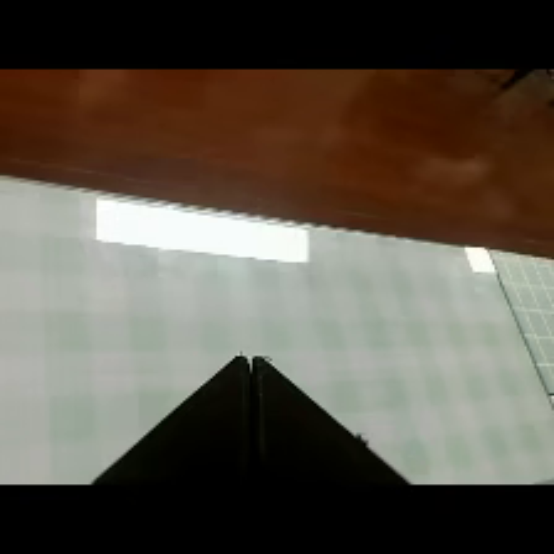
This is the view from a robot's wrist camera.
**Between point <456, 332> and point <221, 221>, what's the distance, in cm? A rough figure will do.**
38 centimetres

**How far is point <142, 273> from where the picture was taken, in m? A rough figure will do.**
0.59 metres

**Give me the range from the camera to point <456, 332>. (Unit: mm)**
827 millimetres

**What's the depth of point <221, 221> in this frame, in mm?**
684 millimetres

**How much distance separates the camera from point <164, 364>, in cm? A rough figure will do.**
57 centimetres

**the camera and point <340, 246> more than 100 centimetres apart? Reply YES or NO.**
NO

